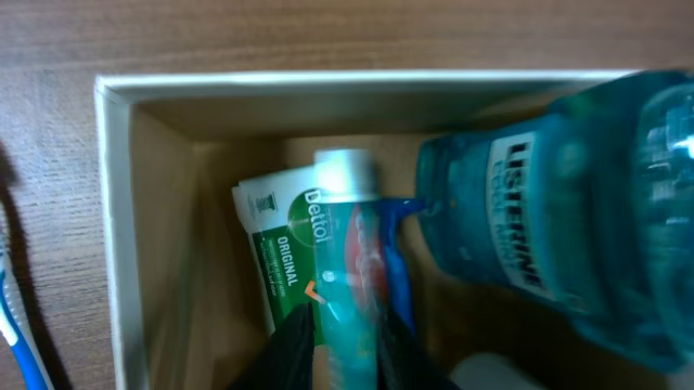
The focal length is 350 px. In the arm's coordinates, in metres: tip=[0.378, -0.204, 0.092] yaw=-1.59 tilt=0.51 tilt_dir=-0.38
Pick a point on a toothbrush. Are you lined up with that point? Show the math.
Toothbrush: at (27, 364)
Going straight down, the gripper lands at: (310, 260)
Gap right in the picture ≈ -0.134 m
Gap up in the picture ≈ -0.046 m
Picture right, in the arm's axes = (cos(yaw), sin(yaw)) = (cos(-1.59), sin(-1.59)) = (-0.019, -1.000)
Picture up, in the arm's axes = (-sin(yaw), cos(yaw)) = (1.000, -0.019)
Move = gap right · picture right + gap up · picture up = -0.134 · (-0.019, -1.000) + (-0.046) · (1.000, -0.019) = (-0.043, 0.135) m
Goal = tip + move = (0.378, -0.204) + (-0.043, 0.135) = (0.335, -0.069) m
Distance to move = √((-0.043)² + 0.135²) = 0.142 m
Lined up (within 0.02 m)? 0.142 ≥ 0.02, so no
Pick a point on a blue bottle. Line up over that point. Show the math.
Blue bottle: at (534, 225)
Going straight down, the gripper lands at: (310, 260)
Gap right in the picture ≈ 0.065 m
Gap up in the picture ≈ 0.025 m
Picture right, in the arm's axes = (cos(yaw), sin(yaw)) = (cos(-1.59), sin(-1.59)) = (-0.019, -1.000)
Picture up, in the arm's axes = (-sin(yaw), cos(yaw)) = (1.000, -0.019)
Move = gap right · picture right + gap up · picture up = 0.065 · (-0.019, -1.000) + 0.025 · (1.000, -0.019) = (0.024, -0.065) m
Goal = tip + move = (0.378, -0.204) + (0.024, -0.065) = (0.402, -0.269) m
Distance to move = √(0.024² + (-0.065)²) = 0.069 m
Lined up already (within 0.02 m)? 0.069 ≥ 0.02, so no
